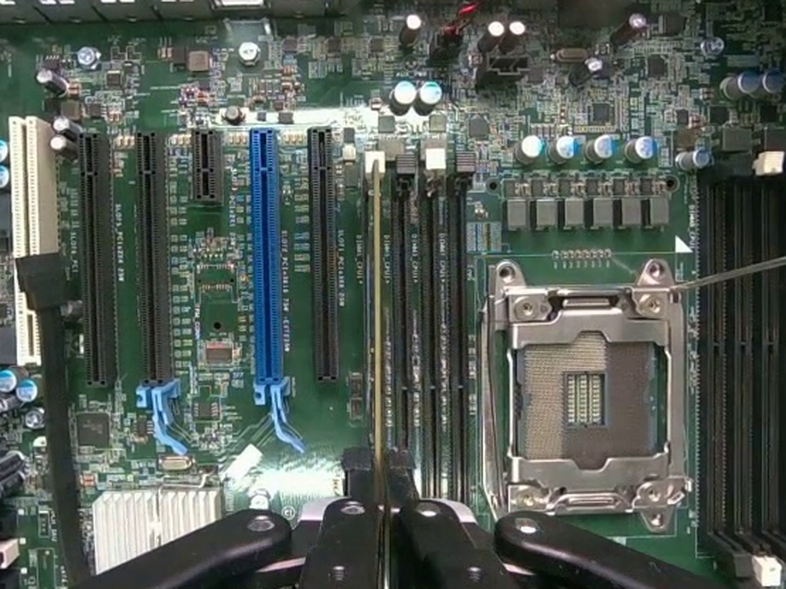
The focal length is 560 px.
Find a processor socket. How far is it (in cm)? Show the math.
Location: (584, 364)
Endpoints: (584, 287), (587, 513)
Span in the image = √((587 − 584)² + (513 − 287)²) = 226 px
True span ≈ 8.5 cm
Distance = focal length × true span ÷ span in the image = 560 × 8.5 ÷ 226 = 21.1 cm
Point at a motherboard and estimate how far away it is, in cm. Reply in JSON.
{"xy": [334, 241], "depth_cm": 20.5}
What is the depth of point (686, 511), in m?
0.212
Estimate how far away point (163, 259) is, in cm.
20.6
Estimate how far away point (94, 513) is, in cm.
20.1
